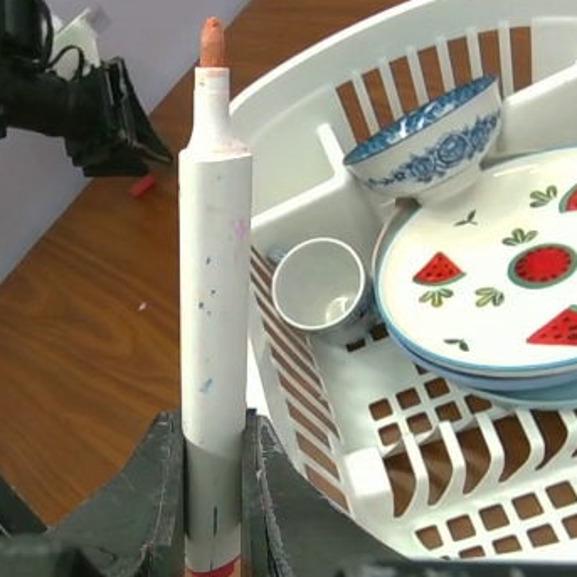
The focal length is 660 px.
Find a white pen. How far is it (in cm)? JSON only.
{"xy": [216, 162], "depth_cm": 10.3}
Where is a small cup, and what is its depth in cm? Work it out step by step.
Pixel: (320, 288)
Opposite edges: (298, 244), (347, 344)
Apparent size = sqrt((347 - 298)^2 + (344 - 244)^2) = 111 px
True size: about 8.3 cm
Depth = focal length * true size / apparent size = 660 * 8.3 / 111 = 49.4 cm
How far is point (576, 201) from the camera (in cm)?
44.0
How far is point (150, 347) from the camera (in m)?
0.643
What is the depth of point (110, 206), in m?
0.791
